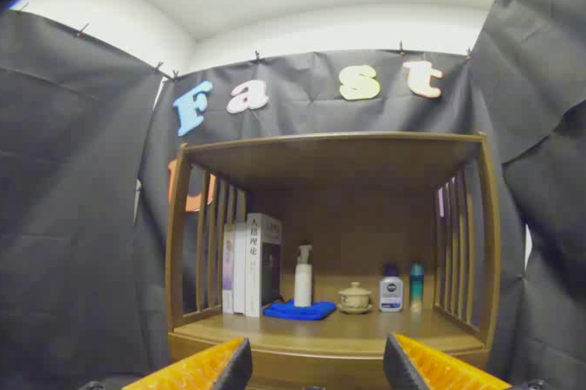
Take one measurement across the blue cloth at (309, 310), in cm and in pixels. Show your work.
True size ≈ 14.8 cm
Endpoints: (268, 307), (332, 312)
Size in the image = √((332 − 268)² + (312 − 307)²) = 64 px
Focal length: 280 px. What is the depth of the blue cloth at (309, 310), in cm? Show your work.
Depth = focal length × true size ÷ size in the image = 280 × 14.8 ÷ 64 = 64.8 cm
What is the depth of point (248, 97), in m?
1.237
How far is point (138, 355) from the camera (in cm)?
103.8
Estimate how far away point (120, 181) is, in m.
1.062
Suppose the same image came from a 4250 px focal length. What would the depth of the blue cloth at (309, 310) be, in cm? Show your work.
Depth = focal length × true size ÷ size in the image = 4250 × 14.8 ÷ 64 = 982.8 cm
